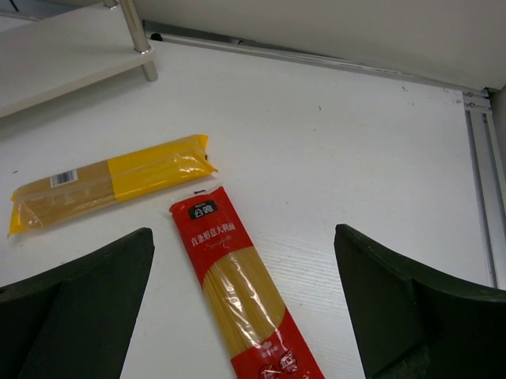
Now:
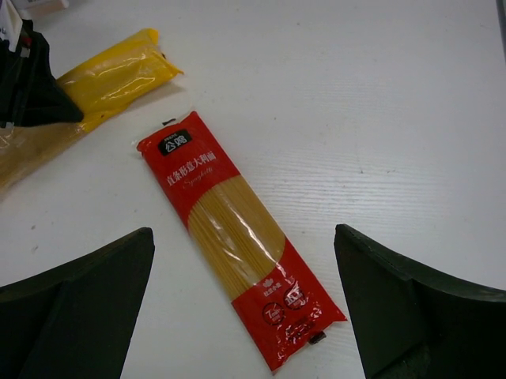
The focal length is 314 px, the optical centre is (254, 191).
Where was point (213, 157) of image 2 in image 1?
[233, 228]
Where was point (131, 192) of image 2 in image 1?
[156, 246]
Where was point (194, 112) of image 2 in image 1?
[221, 187]
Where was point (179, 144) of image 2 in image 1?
[206, 212]
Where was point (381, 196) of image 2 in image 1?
hidden
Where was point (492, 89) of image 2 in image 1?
[465, 207]
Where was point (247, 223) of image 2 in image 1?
[254, 288]
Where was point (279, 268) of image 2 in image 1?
[277, 333]
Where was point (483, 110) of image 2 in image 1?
[457, 222]
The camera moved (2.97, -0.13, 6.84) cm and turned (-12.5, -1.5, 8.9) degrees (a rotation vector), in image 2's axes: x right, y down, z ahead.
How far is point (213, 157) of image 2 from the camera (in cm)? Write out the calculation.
In image 1: (233, 228)
Lens distortion: small
With the camera's turn undone = (233, 228) rotated by (12.5, 1.5, -8.9) degrees = (242, 162)
Parallax in x = 242 − 213 = 29 px
Pixels from centre = 242 − 254 = -12 px
Depth = (focal length × move right − pixels from centre × move ahead) ÷ parallax = (314 × 2.97 − (-12) × 6.84) ÷ 29 = (932.58 − (-82.08)) ÷ 29 = 1014.66 ÷ 29 = 35.0 cm
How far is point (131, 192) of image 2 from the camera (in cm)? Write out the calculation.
In image 1: (156, 246)
Lens distortion: small
With the camera's turn undone = (156, 246) rotated by (12.5, 1.5, -8.9) degrees = (171, 190)
Parallax in x = 171 − 131 = 40 px
Pixels from centre = 171 − 254 = -83 px
Depth = (focal length × move right − pixels from centre × move ahead) ÷ parallax = (314 × 2.97 − (-83) × 6.84) ÷ 40 = (932.58 − (-567.72)) ÷ 40 = 1500.3 ÷ 40 = 37.5 cm
